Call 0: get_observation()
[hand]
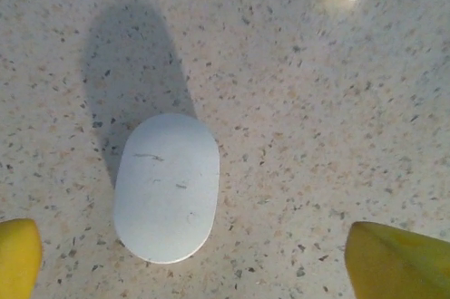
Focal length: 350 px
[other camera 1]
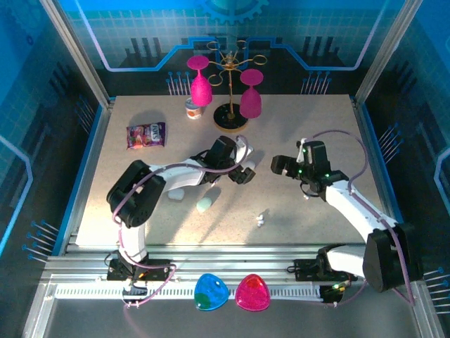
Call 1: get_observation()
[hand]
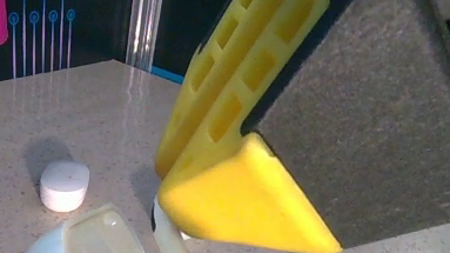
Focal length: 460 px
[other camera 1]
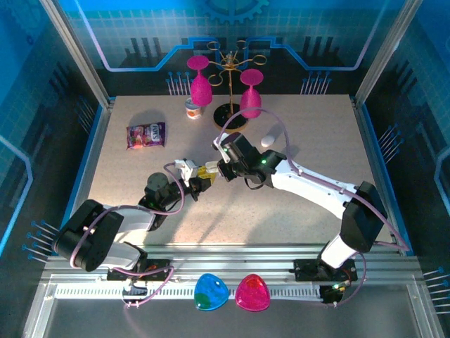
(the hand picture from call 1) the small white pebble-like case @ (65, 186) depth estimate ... 0.40 m
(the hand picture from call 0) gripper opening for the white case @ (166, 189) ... 0.04 m
